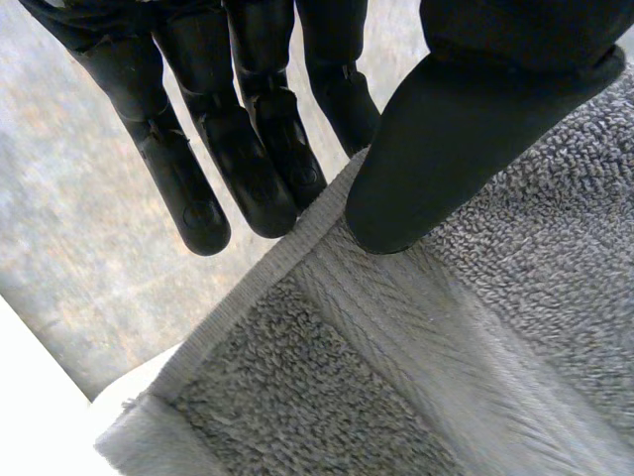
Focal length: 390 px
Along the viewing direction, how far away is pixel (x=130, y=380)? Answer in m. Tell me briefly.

Its depth is about 0.634 m.

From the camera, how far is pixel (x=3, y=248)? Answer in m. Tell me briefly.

0.562 m, roughly.

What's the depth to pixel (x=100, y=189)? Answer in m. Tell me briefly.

The camera is 0.585 m from pixel (x=100, y=189).

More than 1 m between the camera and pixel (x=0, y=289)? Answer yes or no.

no

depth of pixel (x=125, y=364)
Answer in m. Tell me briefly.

The depth is 0.656 m.

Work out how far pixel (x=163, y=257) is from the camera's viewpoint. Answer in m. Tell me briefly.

Looks like 0.638 m.

